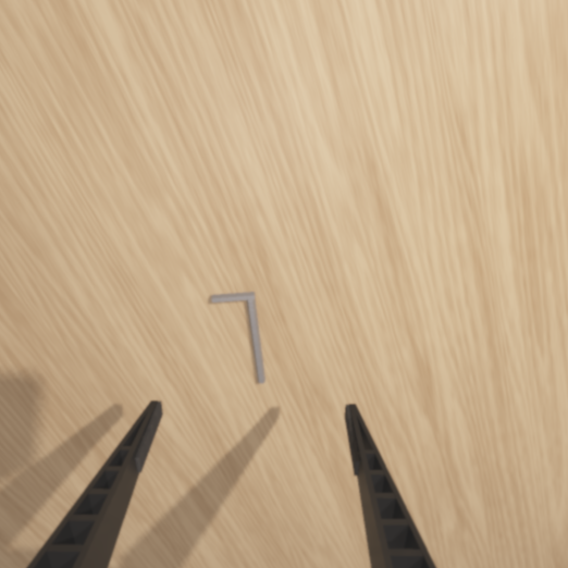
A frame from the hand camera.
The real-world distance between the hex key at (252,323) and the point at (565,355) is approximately 150 mm.
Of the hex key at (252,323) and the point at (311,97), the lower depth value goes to the point at (311,97).
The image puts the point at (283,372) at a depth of 214 mm.
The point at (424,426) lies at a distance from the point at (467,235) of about 106 mm.
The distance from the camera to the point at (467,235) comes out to 182 mm.
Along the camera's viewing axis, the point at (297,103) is 159 mm out.
